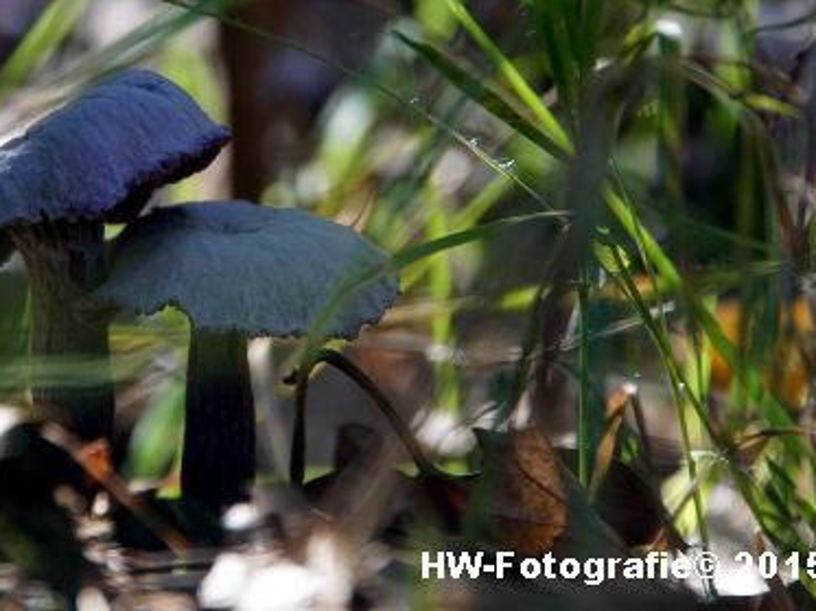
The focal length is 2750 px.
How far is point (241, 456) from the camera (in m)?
0.387
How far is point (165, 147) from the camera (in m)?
0.375
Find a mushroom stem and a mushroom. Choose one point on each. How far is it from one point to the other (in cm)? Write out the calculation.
Mushroom stem: at (68, 325), depth ~ 39.3 cm
Mushroom: at (62, 215), depth ~ 36.7 cm
Gap in the image plane ~ 1.6 cm
Depth gap = 39.3 - 36.7 = 2.6 cm
Distance = sqrt(gap in the image plane**2 + depth gap**2) = sqrt(1.6**2 + 2.6**2) = 3.1 cm
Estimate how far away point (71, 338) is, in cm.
39.3
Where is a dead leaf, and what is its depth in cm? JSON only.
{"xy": [521, 489], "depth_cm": 36.7}
